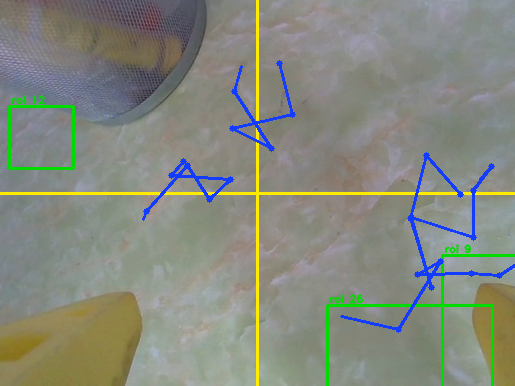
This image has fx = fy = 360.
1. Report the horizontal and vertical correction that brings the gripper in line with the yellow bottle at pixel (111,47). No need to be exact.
The in-plane displacement between the gripper axis and the yellow bottle at pixel (111,47) amounts to 0.17 meters left and 0.03 meters up.
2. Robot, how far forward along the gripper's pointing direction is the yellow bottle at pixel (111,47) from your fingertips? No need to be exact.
In the pointing direction, the distance still to close between the jaws and the yellow bottle at pixel (111,47) is 0.27 meters.
